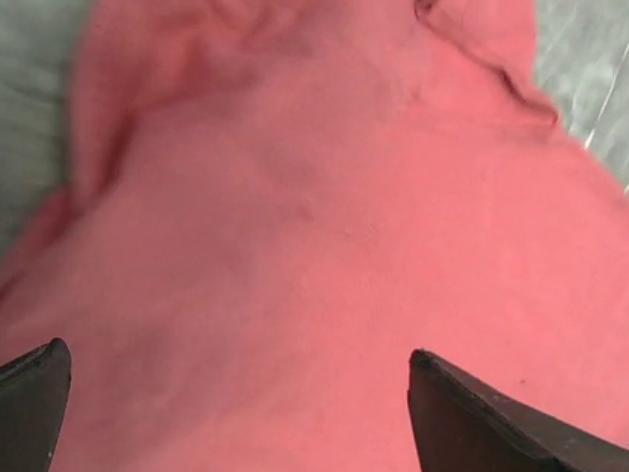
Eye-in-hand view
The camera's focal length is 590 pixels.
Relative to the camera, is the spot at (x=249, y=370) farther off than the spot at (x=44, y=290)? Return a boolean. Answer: True
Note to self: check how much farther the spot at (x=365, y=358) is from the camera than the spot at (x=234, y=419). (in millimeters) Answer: Along the optical axis, the spot at (x=365, y=358) lies beyond the spot at (x=234, y=419) by 40 mm.
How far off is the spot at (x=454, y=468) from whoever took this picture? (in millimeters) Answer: The depth of the spot at (x=454, y=468) is 112 mm.
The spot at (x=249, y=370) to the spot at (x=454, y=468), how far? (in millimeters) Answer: The distance from the spot at (x=249, y=370) to the spot at (x=454, y=468) is 136 mm.
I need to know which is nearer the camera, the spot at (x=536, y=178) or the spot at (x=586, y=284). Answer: Of the spot at (x=536, y=178) and the spot at (x=586, y=284), nearest the camera position is the spot at (x=536, y=178).
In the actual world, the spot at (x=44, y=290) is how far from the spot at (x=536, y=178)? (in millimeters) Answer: A straight line from the spot at (x=44, y=290) to the spot at (x=536, y=178) would be 245 mm long.
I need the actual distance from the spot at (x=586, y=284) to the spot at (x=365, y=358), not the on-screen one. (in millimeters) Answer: Measured point to point, the spot at (x=586, y=284) and the spot at (x=365, y=358) are 177 mm apart.
